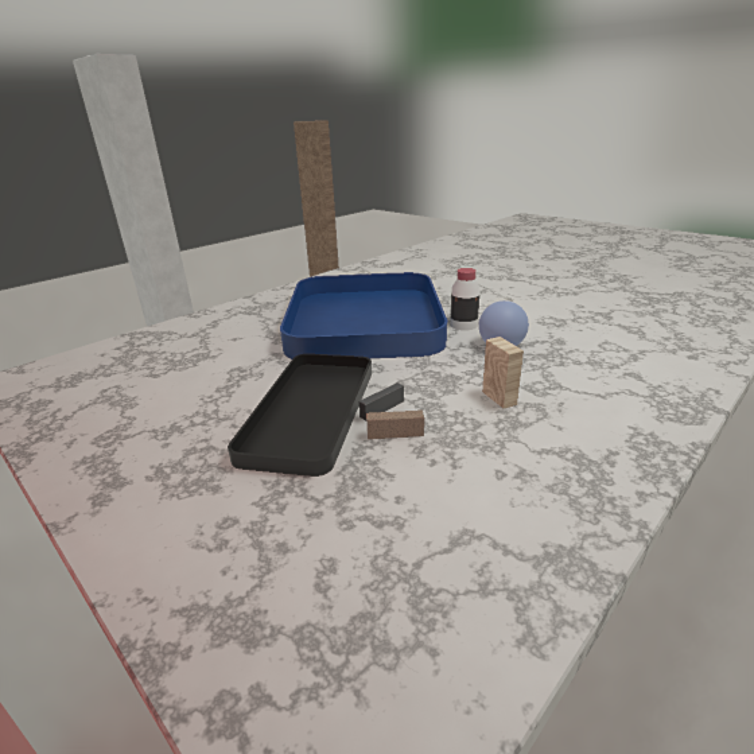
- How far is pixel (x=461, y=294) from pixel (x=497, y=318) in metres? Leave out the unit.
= 0.10
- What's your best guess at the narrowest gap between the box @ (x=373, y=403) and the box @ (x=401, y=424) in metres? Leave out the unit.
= 0.02
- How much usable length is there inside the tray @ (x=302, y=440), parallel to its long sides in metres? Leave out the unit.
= 0.23
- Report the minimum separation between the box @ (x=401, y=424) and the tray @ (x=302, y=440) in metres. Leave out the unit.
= 0.02
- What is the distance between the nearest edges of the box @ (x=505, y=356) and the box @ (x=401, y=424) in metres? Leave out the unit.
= 0.11
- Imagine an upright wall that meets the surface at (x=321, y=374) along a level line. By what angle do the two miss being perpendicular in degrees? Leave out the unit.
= 0
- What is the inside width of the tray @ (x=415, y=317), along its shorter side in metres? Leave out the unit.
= 0.25
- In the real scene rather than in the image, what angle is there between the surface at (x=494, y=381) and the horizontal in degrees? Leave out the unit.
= 90
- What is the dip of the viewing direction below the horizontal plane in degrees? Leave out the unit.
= 29
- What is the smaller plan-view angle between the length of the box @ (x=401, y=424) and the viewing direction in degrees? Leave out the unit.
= 88
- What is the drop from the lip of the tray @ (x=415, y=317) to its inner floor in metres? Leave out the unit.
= 0.04
